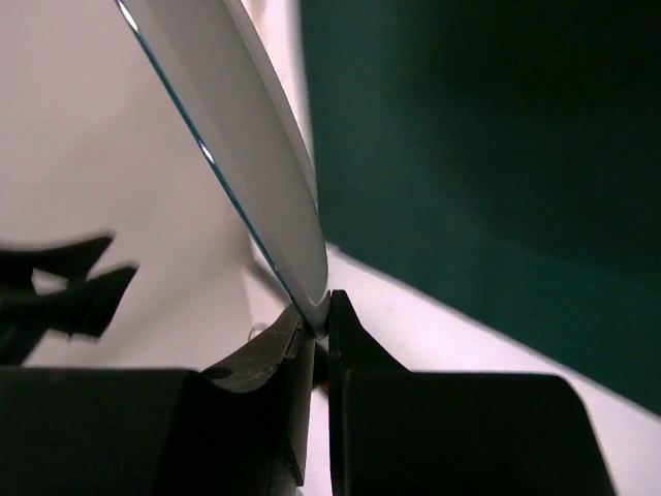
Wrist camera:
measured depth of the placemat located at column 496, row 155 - 241 mm.
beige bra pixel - Not in view.
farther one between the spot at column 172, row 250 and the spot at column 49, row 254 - The spot at column 172, row 250.
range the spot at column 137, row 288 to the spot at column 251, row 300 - 217 mm.
